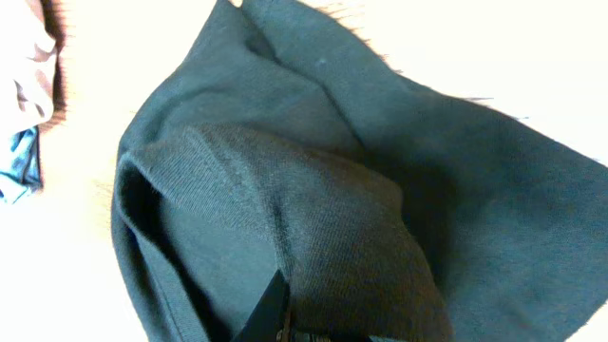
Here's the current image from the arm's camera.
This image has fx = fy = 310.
Length of the straight line joining the spot at column 110, row 324 and the spot at column 68, row 54? Use centimeters. Number only.
=> 27.1
Length of the straight line joining the spot at column 494, row 170 and the spot at column 452, row 245? Use centimeters. Number only.
=> 3.4
Length of the straight line joining the spot at column 509, row 101 and the spot at column 245, row 153? Use centimeters. Number only.
=> 11.1
In this picture, how far from the camera is the spot at column 494, row 170? Use centimeters. Number only.
=> 11.9
At what distance from the camera does the spot at column 68, row 54 appear? Use centimeters. Number only.
=> 29.2
